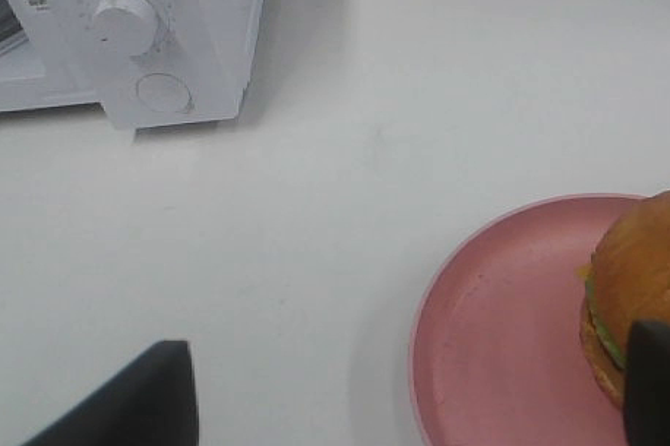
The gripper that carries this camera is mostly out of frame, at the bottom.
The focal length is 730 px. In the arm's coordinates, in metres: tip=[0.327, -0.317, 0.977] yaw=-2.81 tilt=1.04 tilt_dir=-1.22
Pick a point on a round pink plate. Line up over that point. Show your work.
Round pink plate: pixel (522, 435)
Going straight down, the gripper lands: below the picture
Offset right in the picture ≈ 0.052 m
Offset up in the picture ≈ 0.087 m
Picture right, in the arm's axes = (cos(yaw), sin(yaw)) = (cos(-2.81), sin(-2.81)) = (-0.946, -0.326)
Picture up, in the arm's axes = (-sin(yaw), cos(yaw)) = (0.326, -0.946)
Move = offset right × picture right + offset up × picture up = 0.052 × (-0.946, -0.326) + 0.087 × (0.326, -0.946) = (-0.021, -0.099) m
New position = tip + move = (0.327, -0.317) + (-0.021, -0.099) = (0.306, -0.416) m
Length of the move = √((-0.021)² + (-0.099)²) = 0.101 m
Lined up before the move (within 0.02 m)? 0.101 ≥ 0.02, so no
